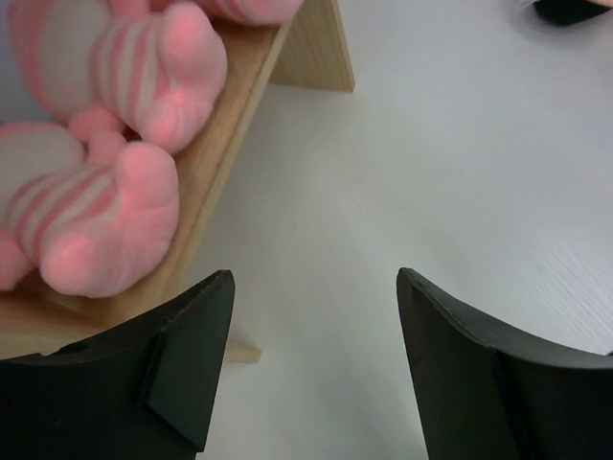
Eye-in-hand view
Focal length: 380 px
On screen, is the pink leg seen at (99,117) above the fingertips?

Yes

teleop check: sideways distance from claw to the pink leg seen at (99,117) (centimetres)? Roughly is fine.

Left 16 cm

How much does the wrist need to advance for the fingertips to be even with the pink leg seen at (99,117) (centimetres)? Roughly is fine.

16 cm

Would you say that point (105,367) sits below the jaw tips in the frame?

Yes

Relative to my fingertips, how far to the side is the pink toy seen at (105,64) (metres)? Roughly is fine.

Left 0.15 m

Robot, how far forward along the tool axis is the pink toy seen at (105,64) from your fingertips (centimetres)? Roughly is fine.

17 cm

